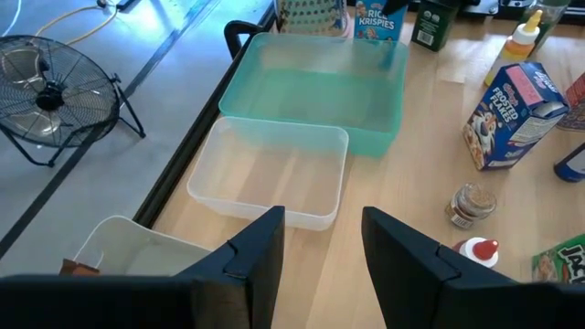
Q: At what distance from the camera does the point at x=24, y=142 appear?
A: About 158.1 centimetres
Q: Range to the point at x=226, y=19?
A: About 219.2 centimetres
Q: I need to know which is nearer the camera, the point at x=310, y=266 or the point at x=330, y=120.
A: The point at x=310, y=266
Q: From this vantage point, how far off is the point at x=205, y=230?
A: About 39.7 centimetres
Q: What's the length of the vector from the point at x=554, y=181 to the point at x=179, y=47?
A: About 220.7 centimetres
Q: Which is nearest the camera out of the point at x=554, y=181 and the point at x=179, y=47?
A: The point at x=554, y=181
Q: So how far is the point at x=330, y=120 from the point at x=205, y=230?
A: About 25.2 centimetres
